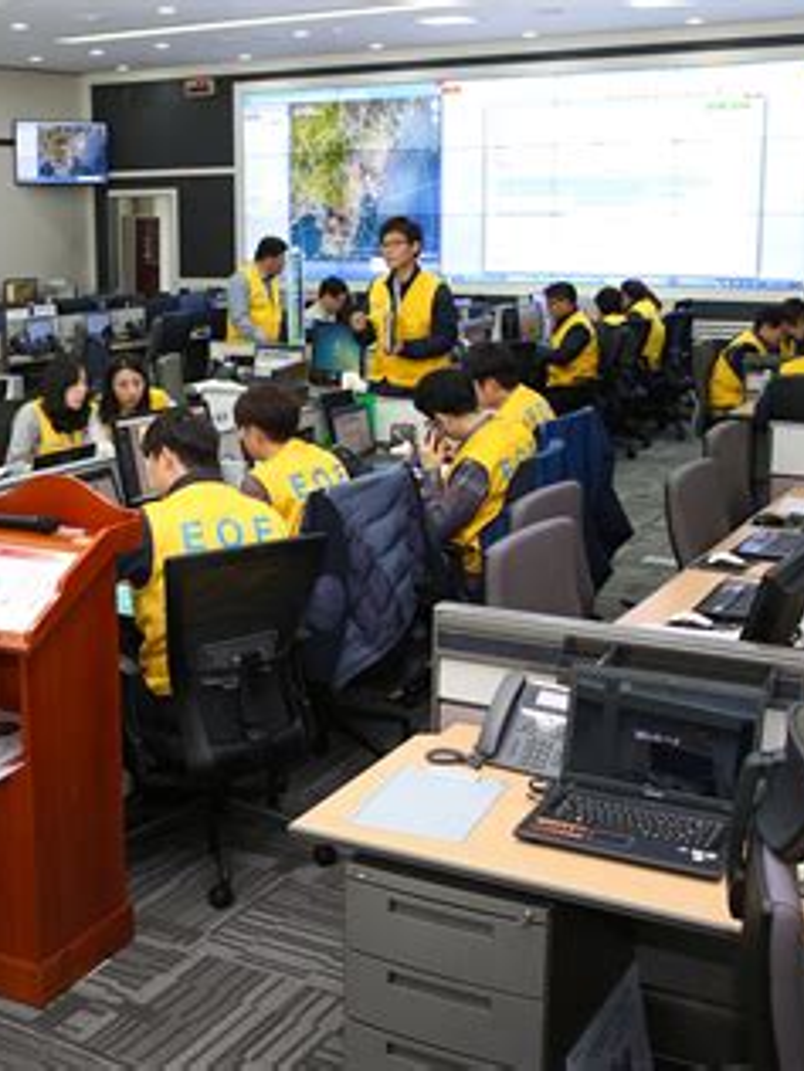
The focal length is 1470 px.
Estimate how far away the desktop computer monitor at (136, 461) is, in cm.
481.6
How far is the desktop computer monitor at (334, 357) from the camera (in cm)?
707.4
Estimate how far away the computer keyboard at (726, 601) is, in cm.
400.0
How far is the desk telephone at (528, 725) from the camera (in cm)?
290.4
